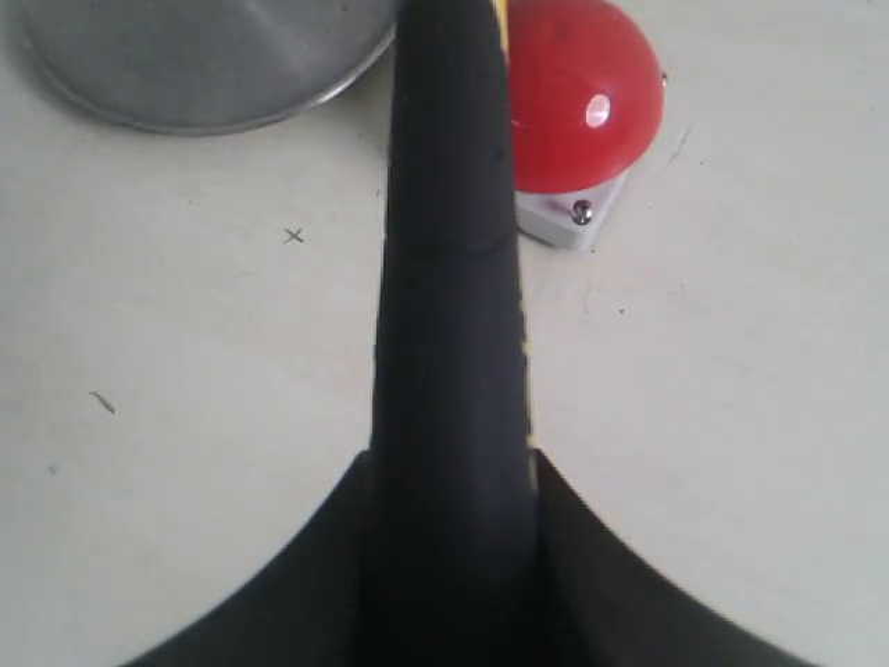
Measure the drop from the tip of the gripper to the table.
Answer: The tips are 6.2 in up.
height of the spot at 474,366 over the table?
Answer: Its height is 8.0 in.
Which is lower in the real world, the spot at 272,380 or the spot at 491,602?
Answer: It's the spot at 272,380.
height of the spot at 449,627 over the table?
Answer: Its height is 8.0 in.
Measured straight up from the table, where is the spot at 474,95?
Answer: It's 7.8 in up.
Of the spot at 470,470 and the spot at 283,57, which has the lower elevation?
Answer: It's the spot at 283,57.
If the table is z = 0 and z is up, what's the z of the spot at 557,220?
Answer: Its height is 1.0 in.
